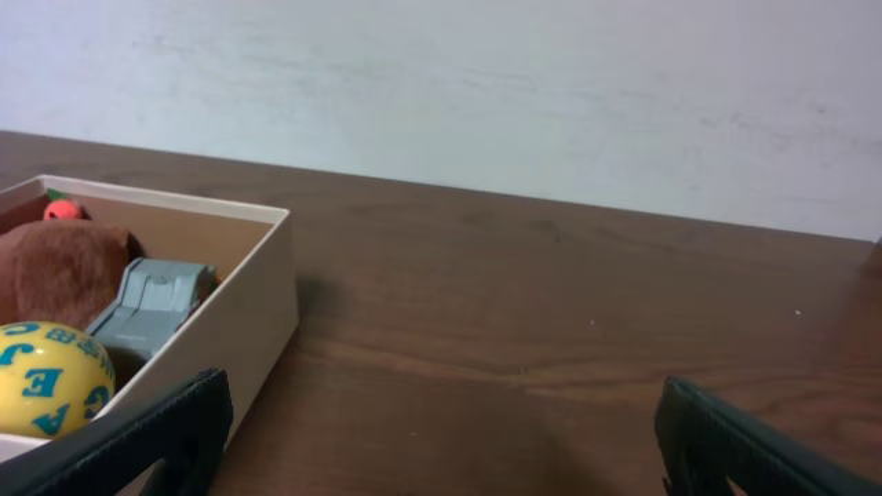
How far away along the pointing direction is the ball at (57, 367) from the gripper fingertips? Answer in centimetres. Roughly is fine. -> around 7 cm
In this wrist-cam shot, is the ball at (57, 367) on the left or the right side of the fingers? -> left
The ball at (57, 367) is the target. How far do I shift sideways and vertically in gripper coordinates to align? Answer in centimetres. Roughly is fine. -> 16 cm left and 5 cm down
